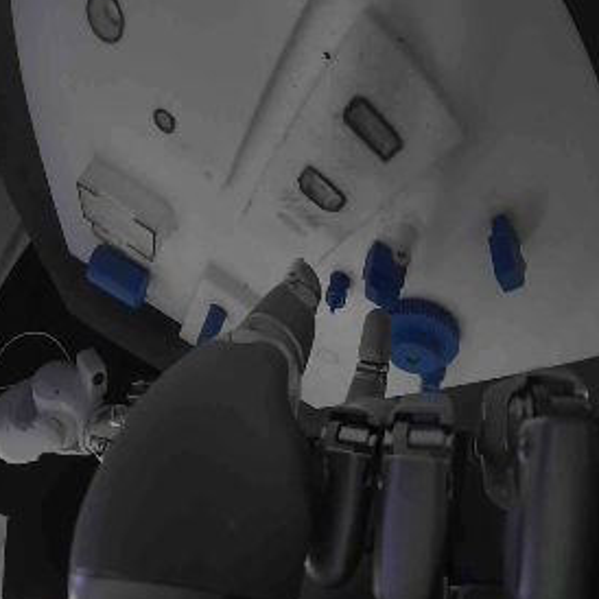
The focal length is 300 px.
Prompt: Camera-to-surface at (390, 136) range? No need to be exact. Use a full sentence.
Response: The scene depth at the surface at (390, 136) is 0.11 m.

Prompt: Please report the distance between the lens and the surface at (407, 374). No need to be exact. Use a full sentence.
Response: The surface at (407, 374) appears at a camera distance of 0.25 m.

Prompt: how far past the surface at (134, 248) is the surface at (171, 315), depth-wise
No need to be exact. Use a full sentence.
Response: The camera's distance to the surface at (171, 315) is greater than its distance to the surface at (134, 248) by 0.12 m.

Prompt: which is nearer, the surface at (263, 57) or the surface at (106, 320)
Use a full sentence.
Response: Depth-wise, of the surface at (263, 57) and the surface at (106, 320), the nearer is the surface at (263, 57).

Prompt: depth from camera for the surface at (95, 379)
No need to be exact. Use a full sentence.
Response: The range from the camera to the surface at (95, 379) is 0.32 m.

